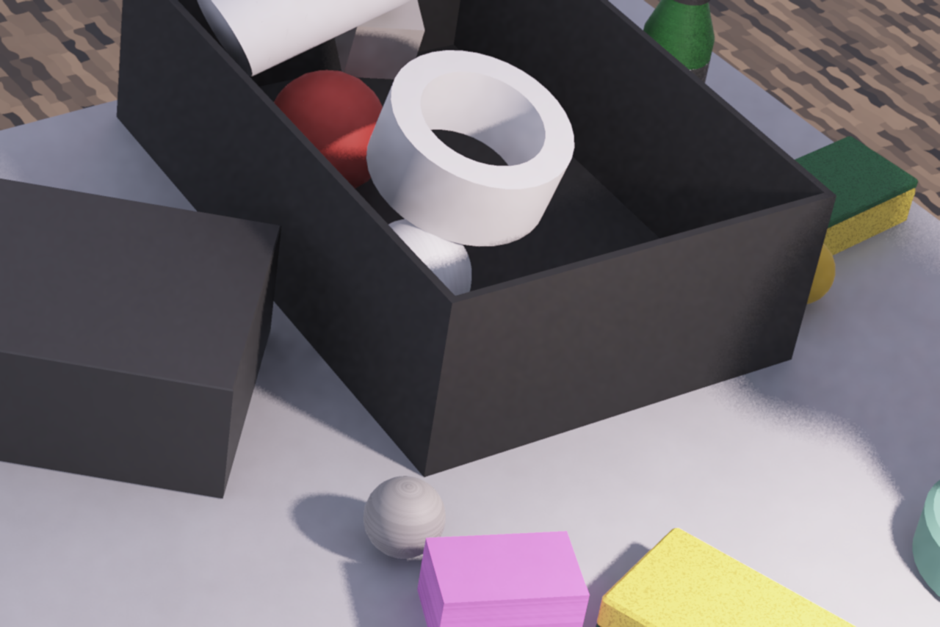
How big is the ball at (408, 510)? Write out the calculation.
Actual span ≈ 4.2 cm
Endpoints: (374, 545), (433, 487)
Apparent span = √((433 − 374)² + (545 − 487)²) = 83 px
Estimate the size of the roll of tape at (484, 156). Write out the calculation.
Actual span ≈ 10.8 cm
Endpoints: (383, 106), (554, 191)
Apparent span = √((554 − 383)² + (191 − 106)²) = 191 px
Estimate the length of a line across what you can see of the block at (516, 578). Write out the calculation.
Actual span ≈ 8.3 cm
Endpoints: (419, 578), (583, 578)
Apparent span = 583 − 419 = 164 px
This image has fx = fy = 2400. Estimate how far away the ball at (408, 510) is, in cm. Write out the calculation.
Depth = focal length × actual span ÷ apparent span = 2400 × 4.2 ÷ 83 = 121.4 cm
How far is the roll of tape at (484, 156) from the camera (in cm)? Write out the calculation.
Depth = focal length × actual span ÷ apparent span = 2400 × 10.8 ÷ 191 = 135.7 cm
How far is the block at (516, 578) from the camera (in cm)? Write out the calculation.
Depth = focal length × actual span ÷ apparent span = 2400 × 8.3 ÷ 164 = 121.5 cm
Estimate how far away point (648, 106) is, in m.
1.49
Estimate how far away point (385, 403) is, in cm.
132.4
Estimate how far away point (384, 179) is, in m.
1.37
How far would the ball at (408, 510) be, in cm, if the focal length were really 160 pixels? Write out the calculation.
Depth = focal length × actual span ÷ apparent span = 160 × 4.2 ÷ 83 = 8.1 cm
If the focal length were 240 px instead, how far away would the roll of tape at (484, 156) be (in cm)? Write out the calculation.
Depth = focal length × actual span ÷ apparent span = 240 × 10.8 ÷ 191 = 13.6 cm
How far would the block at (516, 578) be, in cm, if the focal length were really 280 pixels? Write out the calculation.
Depth = focal length × actual span ÷ apparent span = 280 × 8.3 ÷ 164 = 14.2 cm
